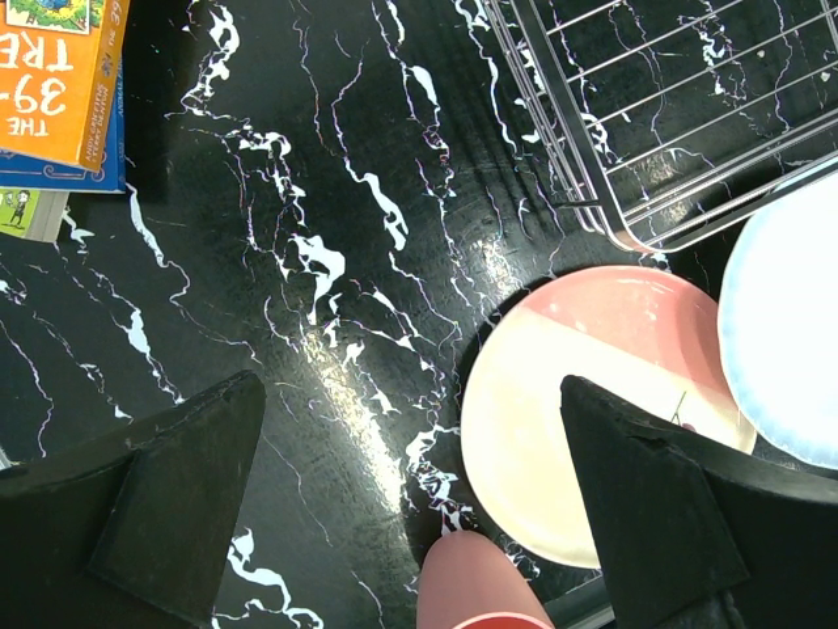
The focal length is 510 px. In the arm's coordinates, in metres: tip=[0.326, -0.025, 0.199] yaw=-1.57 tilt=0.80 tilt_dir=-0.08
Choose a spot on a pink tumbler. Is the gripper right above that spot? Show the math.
Pink tumbler: pixel (473, 589)
Going straight down, the gripper lands at: (393, 327)
Error right in the image ≈ 0.042 m
Error up in the image ≈ -0.135 m
Image right, in the arm's axes = (cos(yaw), sin(yaw)) = (cos(-1.57), sin(-1.57)) = (0.001, -1.000)
Image up, in the arm's axes = (-sin(yaw), cos(yaw)) = (1.000, 0.001)
Move = error right × image right + error up × image up = 0.042 × (0.001, -1.000) + (-0.135) × (1.000, 0.001) = (-0.135, -0.042) m
New position = tip + move = (0.326, -0.025) + (-0.135, -0.042) = (0.191, -0.067) m
Length of the move = √((-0.135)² + (-0.042)²) = 0.141 m
Lined up (within 0.02 m)? 0.141 ≥ 0.02, so no
